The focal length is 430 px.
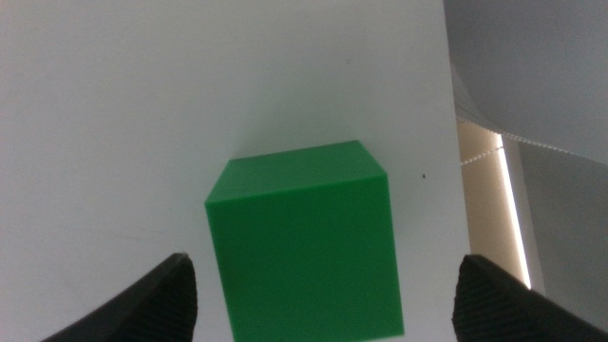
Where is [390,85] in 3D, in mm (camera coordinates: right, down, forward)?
(33, -32, 163)

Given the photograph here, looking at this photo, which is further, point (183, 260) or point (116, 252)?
point (116, 252)

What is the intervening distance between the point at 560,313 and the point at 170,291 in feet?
0.272

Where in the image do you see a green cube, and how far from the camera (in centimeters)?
[303, 241], 11.8 centimeters

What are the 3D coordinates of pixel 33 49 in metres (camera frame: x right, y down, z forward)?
(-0.096, -0.043, 0.153)

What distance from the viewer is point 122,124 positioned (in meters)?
0.161

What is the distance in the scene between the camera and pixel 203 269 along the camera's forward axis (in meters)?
0.178

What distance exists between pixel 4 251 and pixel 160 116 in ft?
0.275

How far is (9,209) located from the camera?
0.547 ft

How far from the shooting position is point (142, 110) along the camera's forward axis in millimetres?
160

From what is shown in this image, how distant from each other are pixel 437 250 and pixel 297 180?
0.087 metres

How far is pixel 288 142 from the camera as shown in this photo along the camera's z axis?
0.166 meters

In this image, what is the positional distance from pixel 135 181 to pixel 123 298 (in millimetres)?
85

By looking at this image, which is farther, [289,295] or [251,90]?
[251,90]

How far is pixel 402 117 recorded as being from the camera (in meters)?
0.166

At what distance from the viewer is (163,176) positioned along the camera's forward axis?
6.58 inches

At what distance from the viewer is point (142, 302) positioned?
88 mm
